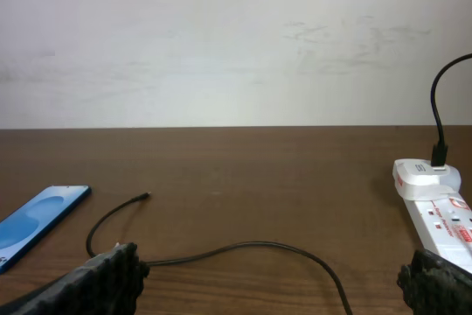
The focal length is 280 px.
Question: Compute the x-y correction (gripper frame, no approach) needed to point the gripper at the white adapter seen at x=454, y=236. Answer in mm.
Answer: right 184 millimeters, down 125 millimeters

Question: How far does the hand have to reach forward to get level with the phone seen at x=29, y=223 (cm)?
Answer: 22.5 centimeters

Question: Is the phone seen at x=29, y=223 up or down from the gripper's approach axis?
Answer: down

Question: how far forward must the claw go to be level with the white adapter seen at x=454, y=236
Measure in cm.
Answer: 16.0 centimeters

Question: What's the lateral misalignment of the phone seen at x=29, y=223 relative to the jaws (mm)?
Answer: left 327 millimeters

